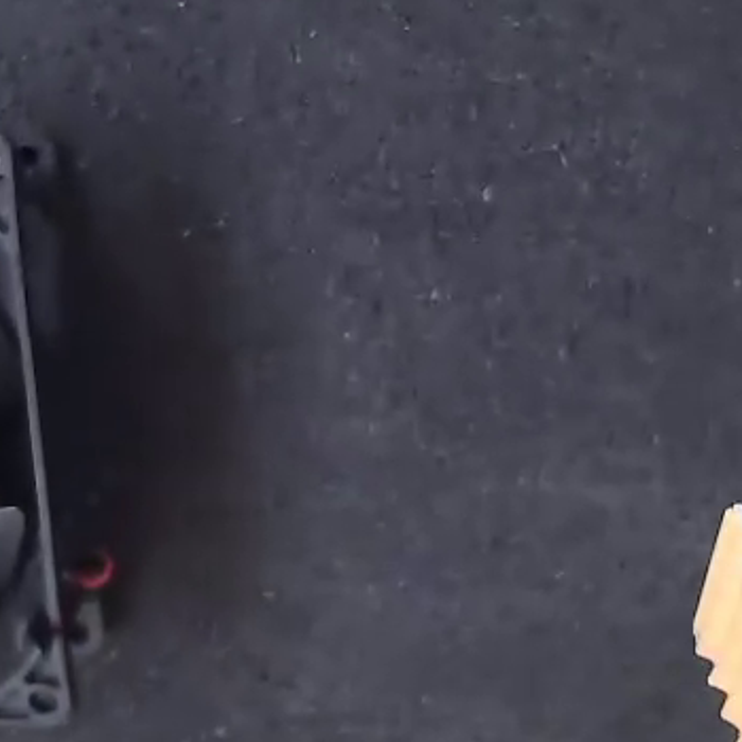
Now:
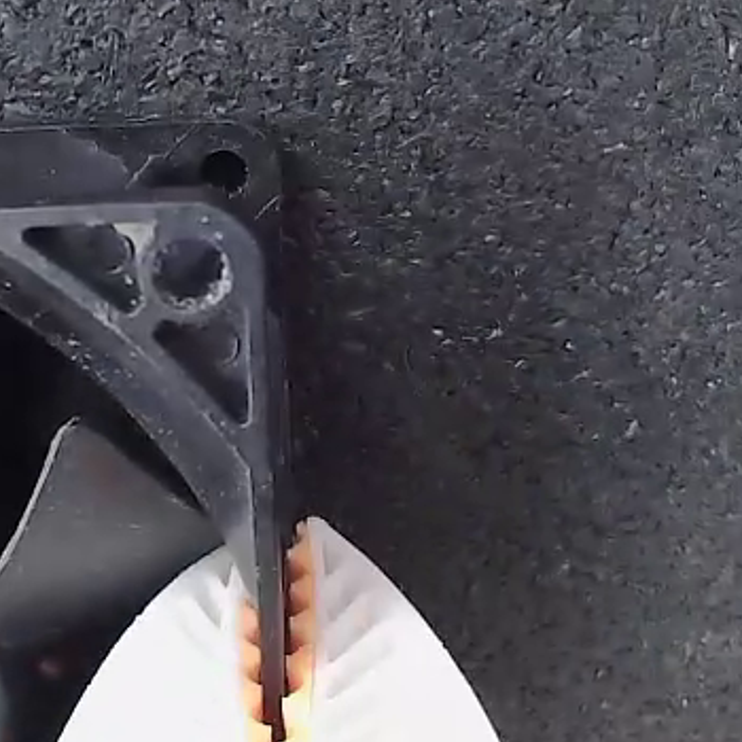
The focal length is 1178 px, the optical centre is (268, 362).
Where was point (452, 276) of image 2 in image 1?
[156, 200]
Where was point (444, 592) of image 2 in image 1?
[173, 398]
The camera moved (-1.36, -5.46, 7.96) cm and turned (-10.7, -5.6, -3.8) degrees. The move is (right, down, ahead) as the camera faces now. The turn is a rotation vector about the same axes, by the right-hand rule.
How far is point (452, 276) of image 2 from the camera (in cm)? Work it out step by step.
Match in image 1: (156, 200)
Lens distortion: small
With the camera's turn undone = (156, 200) rotated by (10.7, 5.6, 3.8) degrees = (288, -35)
Parallax in y = -35 - 276 = -311 px
Pixels from centre = -35 - 362 = -397 px
Depth = (focal length · move down - pixels from centre · move ahead) / parallax = (1178 · (-5.46) - (-397) · 7.96) / (-311) = (-6431.88 - (-3160.12)) / (-311) = -3271.76 / (-311) = 10.5 cm
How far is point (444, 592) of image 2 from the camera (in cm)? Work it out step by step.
Match in image 1: (173, 398)
Lens distortion: small
With the camera's turn undone = (173, 398) rotated by (10.7, 5.6, 3.8) degrees = (293, 174)
Parallax in y = 174 - 592 = -418 px
Pixels from centre = 174 - 362 = -188 px
Depth = (focal length · move down - pixels from centre · move ahead) / parallax = (1178 · (-5.46) - (-188) · 7.96) / (-418) = (-6431.88 - (-1496.48)) / (-418) = -4935.4 / (-418) = 11.8 cm
